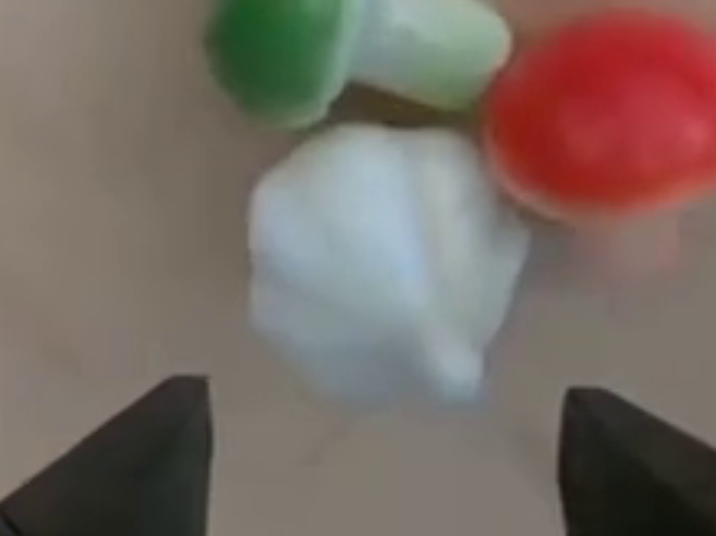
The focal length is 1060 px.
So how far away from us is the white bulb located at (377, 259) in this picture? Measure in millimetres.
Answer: approximately 120mm
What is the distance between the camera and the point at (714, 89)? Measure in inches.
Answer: approximately 5in
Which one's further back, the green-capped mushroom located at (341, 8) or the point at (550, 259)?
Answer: the point at (550, 259)
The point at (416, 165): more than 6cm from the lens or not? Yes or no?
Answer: yes
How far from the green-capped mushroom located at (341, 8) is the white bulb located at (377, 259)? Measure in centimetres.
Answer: approximately 3cm
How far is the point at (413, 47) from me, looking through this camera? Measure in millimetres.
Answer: approximately 121mm
